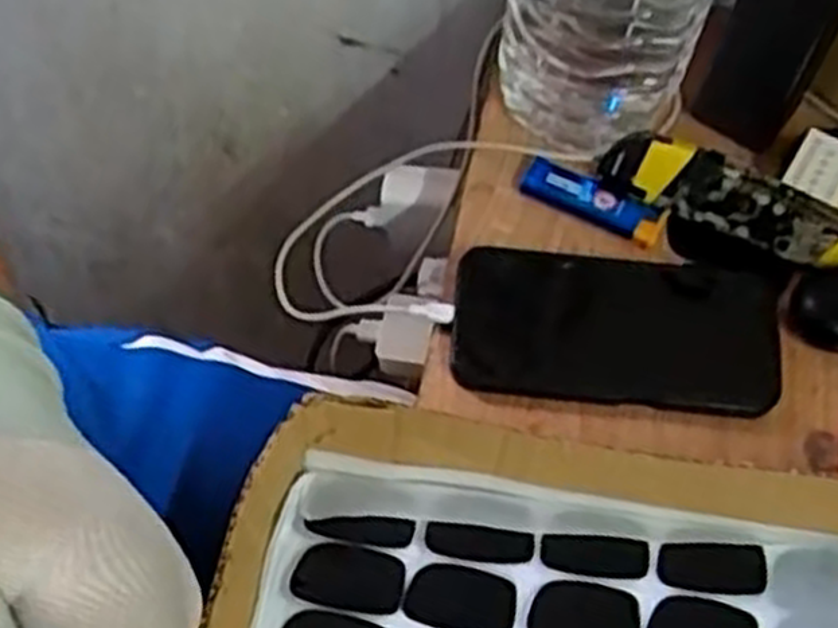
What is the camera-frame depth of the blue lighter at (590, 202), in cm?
57.7
